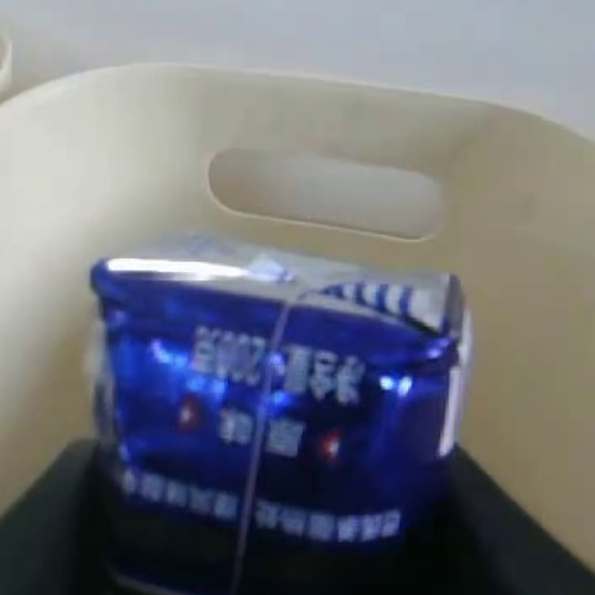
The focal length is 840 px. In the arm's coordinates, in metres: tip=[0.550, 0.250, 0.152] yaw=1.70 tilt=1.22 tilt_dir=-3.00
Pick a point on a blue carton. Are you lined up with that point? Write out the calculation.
Blue carton: pixel (271, 381)
Where the gripper would land if lowered vertically: (262, 497)
Offset right in the picture: about 0.002 m
Offset up in the picture: about -0.011 m (measured in the arm's xy plane; from this camera angle, the point appears above the landing spot)
Picture right, in the arm's axes = (cos(yaw), sin(yaw)) = (cos(1.70), sin(1.70)) = (-0.129, 0.992)
Picture up, in the arm's axes = (-sin(yaw), cos(yaw)) = (-0.992, -0.129)
Move = offset right * picture right + offset up * picture up = 0.002 * (-0.129, 0.992) + (-0.011) * (-0.992, -0.129) = (0.011, 0.003) m
Goal = tip + move = (0.550, 0.250) + (0.011, 0.003) = (0.561, 0.253) m
Length of the move = sqrt(0.011^2 + 0.003^2) = 0.011 m
Lined up (within 0.02 m)? 0.011 < 0.02, so yes
